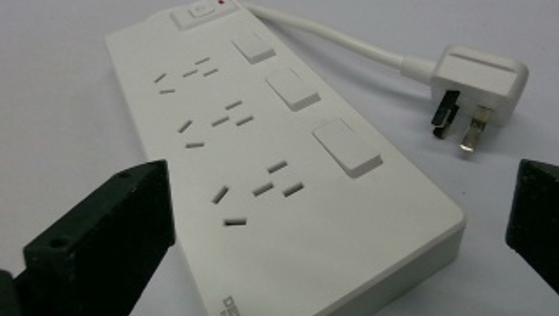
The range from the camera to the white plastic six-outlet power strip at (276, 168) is 14 cm.
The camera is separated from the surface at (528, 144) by 16 cm.
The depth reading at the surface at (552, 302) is 12 cm.
